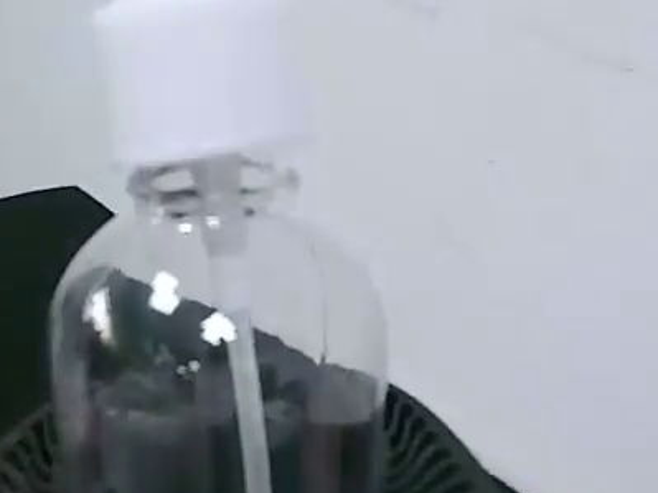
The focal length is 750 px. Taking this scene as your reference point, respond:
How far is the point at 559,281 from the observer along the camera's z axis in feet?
1.336

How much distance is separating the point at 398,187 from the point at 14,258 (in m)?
0.241

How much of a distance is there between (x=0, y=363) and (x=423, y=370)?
0.241 m

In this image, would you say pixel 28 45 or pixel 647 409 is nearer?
pixel 647 409

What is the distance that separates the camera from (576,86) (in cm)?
38.8

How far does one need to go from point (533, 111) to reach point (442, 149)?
5.3cm

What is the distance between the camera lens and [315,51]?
18.49 inches

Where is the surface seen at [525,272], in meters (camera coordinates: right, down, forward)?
(0.106, 0.014, 0.417)

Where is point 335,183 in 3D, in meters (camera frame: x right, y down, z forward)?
(0.004, -0.040, 0.475)

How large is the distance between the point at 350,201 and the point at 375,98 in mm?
66

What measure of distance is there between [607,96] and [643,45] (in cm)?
2.7

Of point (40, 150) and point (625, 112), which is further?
point (40, 150)

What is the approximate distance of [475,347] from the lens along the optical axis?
1.440 ft

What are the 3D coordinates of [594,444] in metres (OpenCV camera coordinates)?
(0.139, 0.104, 0.408)

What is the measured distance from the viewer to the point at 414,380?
18.25 inches

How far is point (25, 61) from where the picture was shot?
0.591 metres

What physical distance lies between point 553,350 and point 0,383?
28.7 centimetres

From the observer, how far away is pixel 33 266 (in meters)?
0.450

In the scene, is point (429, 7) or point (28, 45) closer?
point (429, 7)

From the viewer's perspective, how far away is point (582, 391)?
409 mm

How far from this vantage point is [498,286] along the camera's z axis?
0.426m
